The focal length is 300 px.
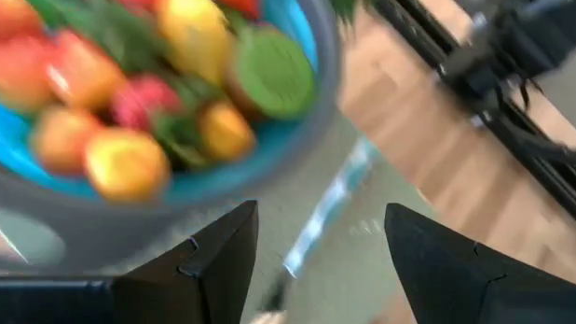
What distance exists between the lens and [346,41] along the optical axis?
1.612ft

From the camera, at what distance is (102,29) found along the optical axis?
13.9 centimetres

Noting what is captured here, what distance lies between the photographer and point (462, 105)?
1.710 feet

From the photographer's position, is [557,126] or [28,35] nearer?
[28,35]

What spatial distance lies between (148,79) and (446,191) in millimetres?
447

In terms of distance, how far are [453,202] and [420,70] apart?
23.0 centimetres

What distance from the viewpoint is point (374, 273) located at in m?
0.221

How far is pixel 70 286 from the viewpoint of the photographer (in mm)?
35

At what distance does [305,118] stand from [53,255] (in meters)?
0.121

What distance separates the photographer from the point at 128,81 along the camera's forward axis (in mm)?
140

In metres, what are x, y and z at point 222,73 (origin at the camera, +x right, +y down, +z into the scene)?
(-0.037, -0.050, 0.171)

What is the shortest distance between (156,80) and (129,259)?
78 mm

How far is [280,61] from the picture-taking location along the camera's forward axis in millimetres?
161

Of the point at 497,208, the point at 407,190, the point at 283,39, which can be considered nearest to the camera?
the point at 283,39

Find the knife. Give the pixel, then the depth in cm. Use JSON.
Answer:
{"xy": [321, 216], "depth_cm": 22.0}

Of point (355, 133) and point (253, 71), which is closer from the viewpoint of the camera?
point (253, 71)

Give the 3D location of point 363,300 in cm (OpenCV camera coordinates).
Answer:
(5.4, 9.9, 21.3)

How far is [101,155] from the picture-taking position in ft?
0.401
